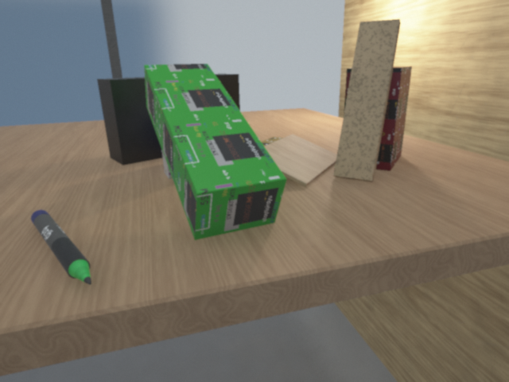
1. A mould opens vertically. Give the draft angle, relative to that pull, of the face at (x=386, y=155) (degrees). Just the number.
0
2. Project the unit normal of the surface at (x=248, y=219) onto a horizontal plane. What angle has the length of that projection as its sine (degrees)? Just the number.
66
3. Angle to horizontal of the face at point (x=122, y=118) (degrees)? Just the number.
90
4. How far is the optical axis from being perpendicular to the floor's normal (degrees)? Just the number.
20
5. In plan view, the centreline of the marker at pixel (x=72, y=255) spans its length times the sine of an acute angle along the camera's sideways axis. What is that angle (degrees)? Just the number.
41
